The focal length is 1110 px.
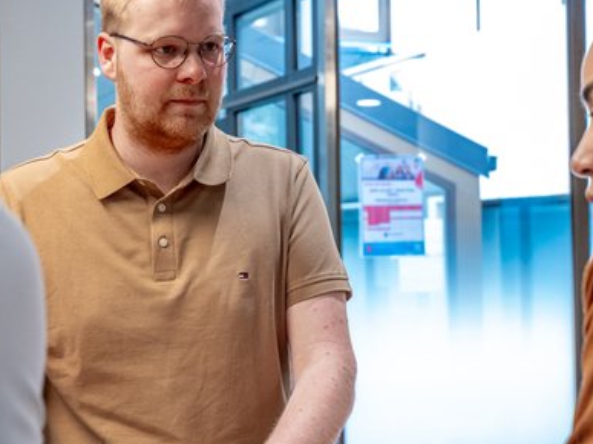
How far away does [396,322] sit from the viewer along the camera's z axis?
541cm

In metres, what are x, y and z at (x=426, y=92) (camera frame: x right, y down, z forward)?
(0.64, -0.64, 5.49)

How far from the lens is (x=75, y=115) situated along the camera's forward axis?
15.6ft

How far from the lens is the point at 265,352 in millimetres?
2109

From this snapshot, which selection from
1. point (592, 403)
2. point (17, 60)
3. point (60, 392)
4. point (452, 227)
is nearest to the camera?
point (592, 403)

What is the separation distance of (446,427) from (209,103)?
3723mm

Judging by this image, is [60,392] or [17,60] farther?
[17,60]

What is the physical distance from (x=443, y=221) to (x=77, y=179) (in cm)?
361

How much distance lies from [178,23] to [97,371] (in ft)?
2.16

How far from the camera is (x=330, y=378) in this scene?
200cm

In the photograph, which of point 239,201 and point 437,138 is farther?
point 437,138

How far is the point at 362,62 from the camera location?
5349mm

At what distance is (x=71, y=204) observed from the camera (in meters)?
2.09

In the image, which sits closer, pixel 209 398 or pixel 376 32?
pixel 209 398

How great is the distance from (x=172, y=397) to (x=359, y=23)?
3.59 meters

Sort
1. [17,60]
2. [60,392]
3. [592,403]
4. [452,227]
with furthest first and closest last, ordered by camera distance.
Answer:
[452,227] → [17,60] → [60,392] → [592,403]

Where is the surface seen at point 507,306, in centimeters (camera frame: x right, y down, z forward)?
(108, 43, 564)

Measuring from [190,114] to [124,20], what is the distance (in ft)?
0.75

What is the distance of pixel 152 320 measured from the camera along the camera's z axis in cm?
203

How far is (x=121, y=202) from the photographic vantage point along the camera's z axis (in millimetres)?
2103

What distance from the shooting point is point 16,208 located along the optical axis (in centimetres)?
210

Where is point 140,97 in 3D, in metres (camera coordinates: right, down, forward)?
(-0.29, -0.23, 2.07)

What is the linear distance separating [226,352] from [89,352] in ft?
0.83
